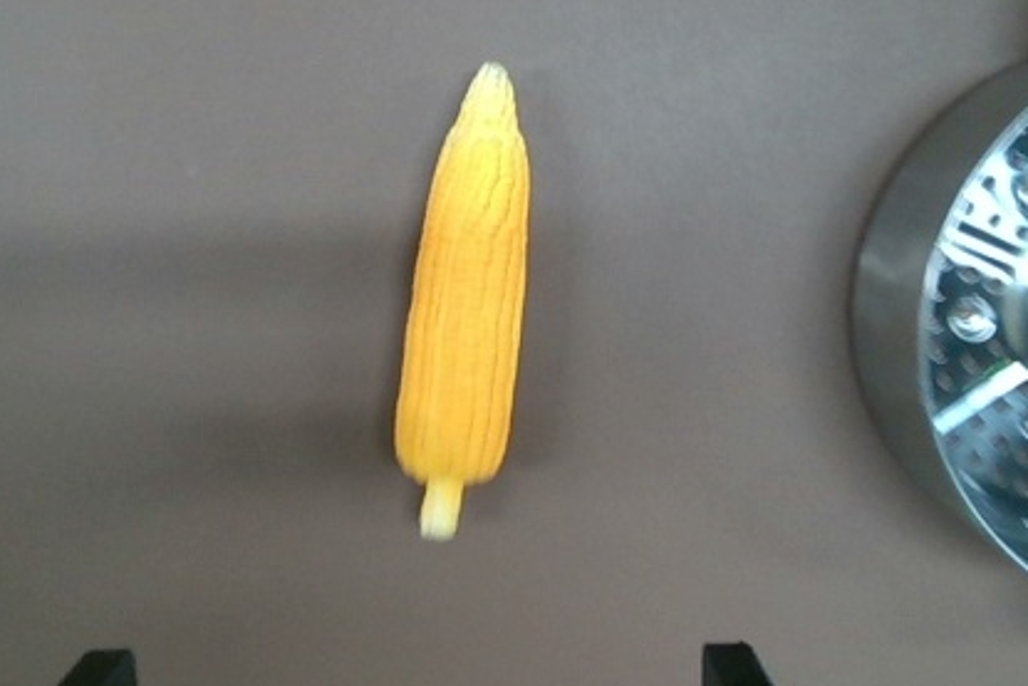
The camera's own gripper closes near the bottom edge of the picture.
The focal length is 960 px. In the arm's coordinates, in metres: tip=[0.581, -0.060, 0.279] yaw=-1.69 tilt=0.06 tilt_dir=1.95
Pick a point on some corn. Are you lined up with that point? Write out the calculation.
Corn: at (466, 305)
Going straight down, the gripper lands at: (485, 369)
Offset right in the picture ≈ -0.007 m
Offset up in the picture ≈ 0.027 m
Picture right, in the arm's axes = (cos(yaw), sin(yaw)) = (cos(-1.69), sin(-1.69)) = (-0.119, -0.993)
Picture up, in the arm's axes = (-sin(yaw), cos(yaw)) = (0.993, -0.119)
Move = offset right × picture right + offset up × picture up = -0.007 × (-0.119, -0.993) + 0.027 × (0.993, -0.119) = (0.028, 0.004) m
Goal = tip + move = (0.581, -0.060) + (0.028, 0.004) = (0.609, -0.056) m
Length of the move = √(0.028² + 0.004²) = 0.028 m
Lined up (within 0.02 m)? 0.028 ≥ 0.02, so no
